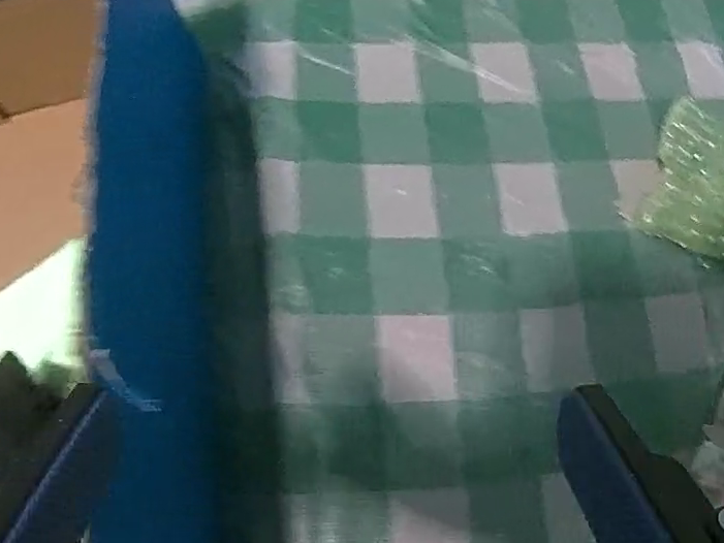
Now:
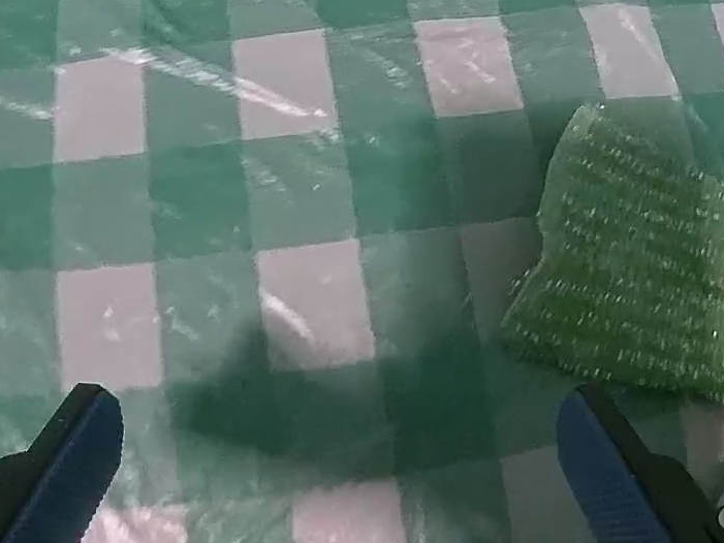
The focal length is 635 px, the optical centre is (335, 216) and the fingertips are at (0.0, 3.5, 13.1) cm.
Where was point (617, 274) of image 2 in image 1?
[706, 192]
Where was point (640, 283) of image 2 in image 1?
[721, 197]
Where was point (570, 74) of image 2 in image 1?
[671, 81]
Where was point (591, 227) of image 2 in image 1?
[689, 165]
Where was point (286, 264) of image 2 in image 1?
[512, 172]
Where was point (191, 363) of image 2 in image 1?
[456, 225]
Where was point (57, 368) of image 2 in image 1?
[367, 219]
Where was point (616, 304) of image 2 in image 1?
[707, 208]
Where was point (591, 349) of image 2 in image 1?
[693, 233]
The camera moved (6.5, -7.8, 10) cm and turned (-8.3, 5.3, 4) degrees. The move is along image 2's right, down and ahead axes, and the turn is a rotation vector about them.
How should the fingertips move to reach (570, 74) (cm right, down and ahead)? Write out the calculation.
Match in image 1: (671, 81)
Lens distortion: too large to triangulate
Depth ≈ 19.5 cm
Right of the camera ≈ 7.7 cm
Down from the camera ≈ -4.7 cm
Offset = (right, down, depth) − fingertips = (7.7, -4.7, 19.5) − (0.0, 3.5, 13.1) = (7.7, -8.2, 6.4) cm
Between the fingers? no
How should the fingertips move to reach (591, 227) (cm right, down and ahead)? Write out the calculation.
Match in image 1: (689, 165)
Lens distortion: too large to triangulate
Depth ≈ 17.0 cm
Right of the camera ≈ 7.2 cm
Down from the camera ≈ 0.3 cm
Offset = (right, down, depth) − fingertips = (7.2, 0.3, 17.0) − (0.0, 3.5, 13.1) = (7.2, -3.2, 3.9) cm
Between the fingers? no
